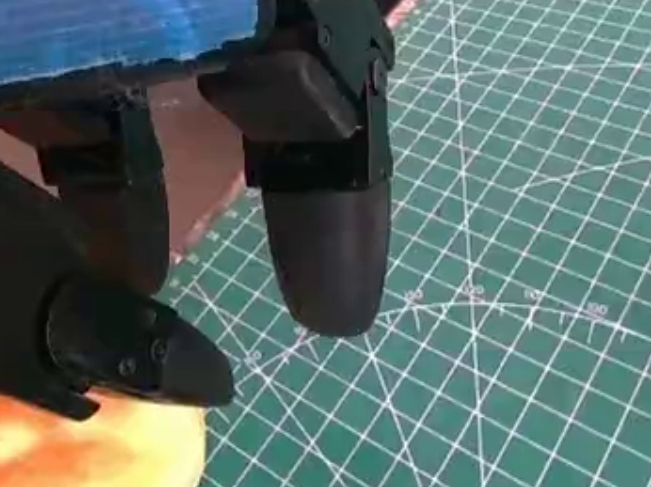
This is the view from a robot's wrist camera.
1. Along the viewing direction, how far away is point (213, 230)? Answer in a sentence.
In camera coordinates, point (213, 230) has a depth of 23.2 cm.
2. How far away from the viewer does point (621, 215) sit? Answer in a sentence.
The depth of point (621, 215) is 21.5 cm.
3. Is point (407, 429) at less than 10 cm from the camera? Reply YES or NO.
NO.
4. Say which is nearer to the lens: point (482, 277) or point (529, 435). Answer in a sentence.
Measured from the camera, the closer of point (482, 277) and point (529, 435) is point (529, 435).
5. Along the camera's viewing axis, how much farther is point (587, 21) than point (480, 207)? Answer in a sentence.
Behind point (480, 207), at a greater camera distance, sits point (587, 21), by 4.5 cm.
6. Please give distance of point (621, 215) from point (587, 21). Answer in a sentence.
Between point (621, 215) and point (587, 21), the distance is 9.0 cm.
